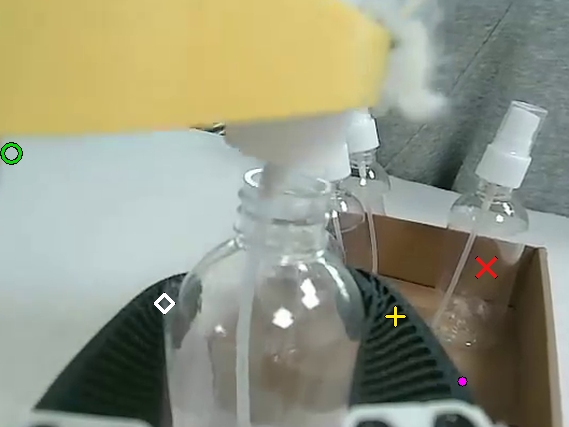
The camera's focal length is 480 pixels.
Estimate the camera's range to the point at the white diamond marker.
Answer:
112mm.
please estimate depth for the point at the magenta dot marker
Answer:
85mm or so.
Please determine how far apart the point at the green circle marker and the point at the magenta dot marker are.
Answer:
I'd say 690mm.
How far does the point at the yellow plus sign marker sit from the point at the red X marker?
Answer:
~241mm
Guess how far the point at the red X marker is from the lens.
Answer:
320mm or so.
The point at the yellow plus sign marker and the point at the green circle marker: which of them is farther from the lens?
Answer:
I think the point at the green circle marker.
